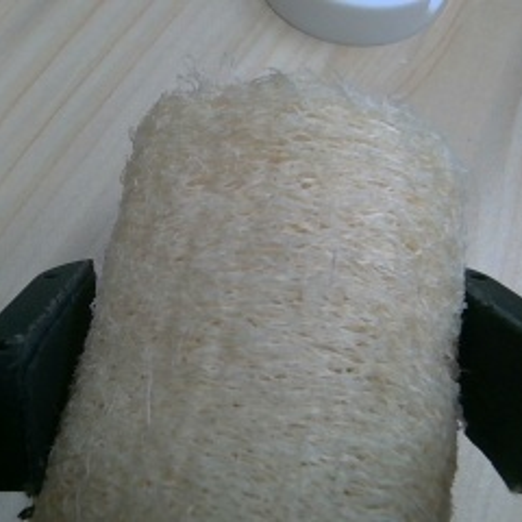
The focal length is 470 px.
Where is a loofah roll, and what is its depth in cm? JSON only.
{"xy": [264, 405], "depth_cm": 5.6}
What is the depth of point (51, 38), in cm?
15.8
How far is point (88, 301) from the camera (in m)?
0.087
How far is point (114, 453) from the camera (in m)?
0.059
